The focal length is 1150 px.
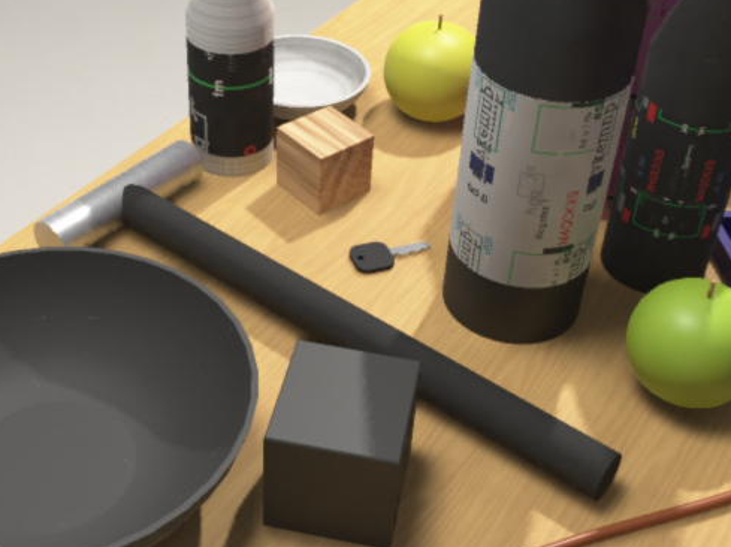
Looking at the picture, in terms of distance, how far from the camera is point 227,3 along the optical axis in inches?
25.47

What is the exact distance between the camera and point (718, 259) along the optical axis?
0.68 metres

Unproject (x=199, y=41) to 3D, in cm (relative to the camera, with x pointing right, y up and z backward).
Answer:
(-9.6, 13.5, -66.1)

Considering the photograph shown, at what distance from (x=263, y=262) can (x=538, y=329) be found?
0.15m

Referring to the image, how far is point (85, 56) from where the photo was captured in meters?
2.00

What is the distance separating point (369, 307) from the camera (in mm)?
631

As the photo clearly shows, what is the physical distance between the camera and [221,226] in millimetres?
678

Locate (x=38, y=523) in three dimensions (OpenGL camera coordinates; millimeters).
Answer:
(-143, -110, -503)

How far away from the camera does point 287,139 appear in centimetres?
68.4

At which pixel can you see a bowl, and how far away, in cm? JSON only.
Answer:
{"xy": [316, 75], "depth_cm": 80.8}

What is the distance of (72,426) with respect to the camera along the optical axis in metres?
0.55

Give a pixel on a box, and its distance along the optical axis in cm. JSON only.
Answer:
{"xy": [340, 444], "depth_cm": 47.7}

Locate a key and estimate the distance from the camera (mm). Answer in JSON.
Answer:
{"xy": [381, 256], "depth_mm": 660}

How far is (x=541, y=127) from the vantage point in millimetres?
528

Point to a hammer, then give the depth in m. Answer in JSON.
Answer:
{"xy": [323, 313], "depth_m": 0.591}

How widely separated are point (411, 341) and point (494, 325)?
0.187 ft
